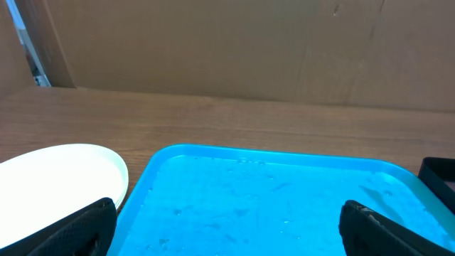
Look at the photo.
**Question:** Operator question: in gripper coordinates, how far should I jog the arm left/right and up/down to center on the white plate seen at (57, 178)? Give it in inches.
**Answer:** The gripper should go 9.6 in to the left and 5.4 in down.

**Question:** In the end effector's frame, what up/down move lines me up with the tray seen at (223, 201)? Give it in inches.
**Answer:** For the arm to point straight at the tray seen at (223, 201), its up/down shift in the gripper's frame is 5.9 in down.

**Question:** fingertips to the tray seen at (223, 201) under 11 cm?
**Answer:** No

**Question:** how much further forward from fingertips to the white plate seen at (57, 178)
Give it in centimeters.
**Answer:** 19.2 cm.

